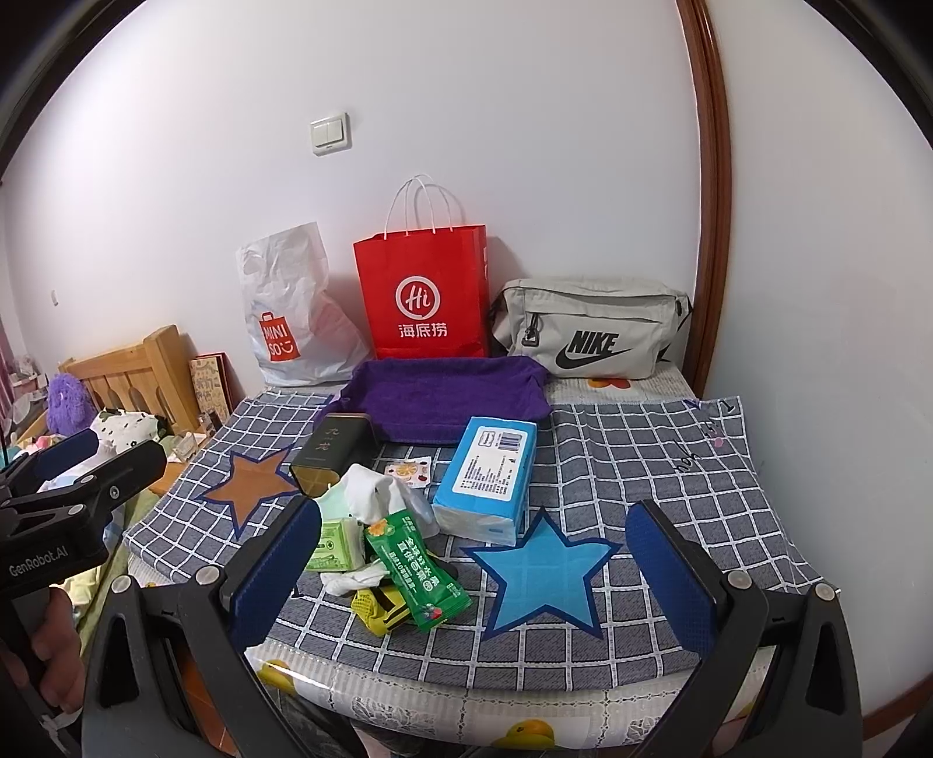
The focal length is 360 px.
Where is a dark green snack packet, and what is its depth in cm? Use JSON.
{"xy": [414, 569], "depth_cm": 31.7}
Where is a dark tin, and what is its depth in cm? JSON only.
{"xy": [332, 451], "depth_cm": 43.1}
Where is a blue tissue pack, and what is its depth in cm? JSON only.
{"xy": [487, 470], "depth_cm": 39.7}
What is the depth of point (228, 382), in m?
0.92
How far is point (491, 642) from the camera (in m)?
0.28
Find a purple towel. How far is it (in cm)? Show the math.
Pixel: (446, 397)
Edge pixels: (330, 404), (546, 399)
Span in the image = sqrt((546 - 330)^2 + (404 - 399)^2) = 216 px
True span: about 35.7 cm
Distance from the camera = focal length * true span / span in the image = 360 * 35.7 / 216 = 59.5 cm
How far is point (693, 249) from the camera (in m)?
0.64
